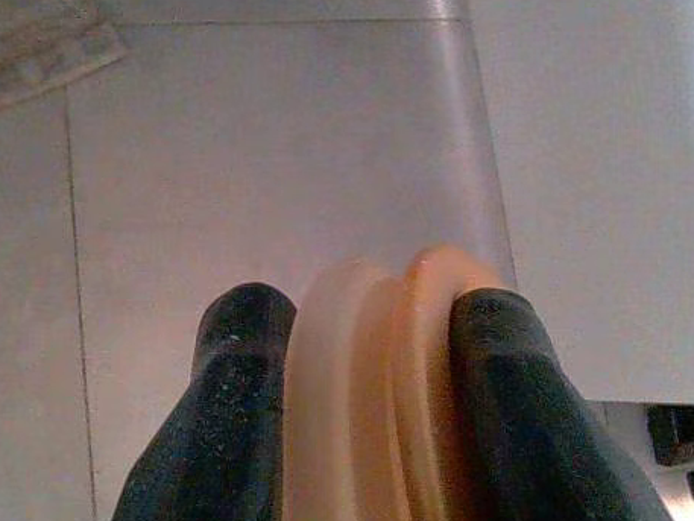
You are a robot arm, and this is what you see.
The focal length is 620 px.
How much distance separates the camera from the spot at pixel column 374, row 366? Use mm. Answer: about 83 millimeters
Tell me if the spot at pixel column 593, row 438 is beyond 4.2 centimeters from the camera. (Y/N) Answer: Y
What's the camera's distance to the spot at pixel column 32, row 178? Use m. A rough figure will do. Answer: about 0.66 meters
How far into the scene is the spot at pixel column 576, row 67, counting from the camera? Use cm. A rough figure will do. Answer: about 61 centimeters
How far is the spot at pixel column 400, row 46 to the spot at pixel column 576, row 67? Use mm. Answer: about 231 millimeters
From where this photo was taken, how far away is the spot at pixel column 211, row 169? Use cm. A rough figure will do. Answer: about 70 centimeters
